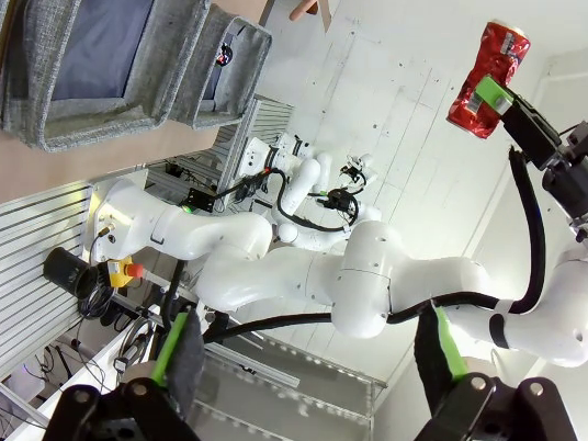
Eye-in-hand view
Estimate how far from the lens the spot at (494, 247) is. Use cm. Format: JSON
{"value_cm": 293}
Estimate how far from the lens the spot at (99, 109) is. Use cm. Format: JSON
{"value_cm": 50}
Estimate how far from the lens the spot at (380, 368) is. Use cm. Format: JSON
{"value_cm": 375}
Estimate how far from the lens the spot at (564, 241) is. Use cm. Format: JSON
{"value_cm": 199}
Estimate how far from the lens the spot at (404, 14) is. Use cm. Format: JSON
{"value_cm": 299}
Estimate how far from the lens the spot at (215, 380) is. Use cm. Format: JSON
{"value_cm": 322}
